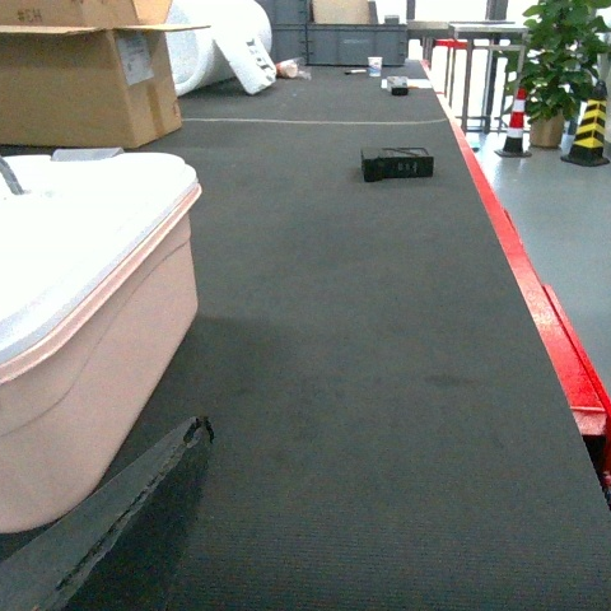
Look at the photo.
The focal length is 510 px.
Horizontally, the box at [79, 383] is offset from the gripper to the left.
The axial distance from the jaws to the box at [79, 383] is 16 centimetres.
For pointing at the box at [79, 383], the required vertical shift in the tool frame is down.
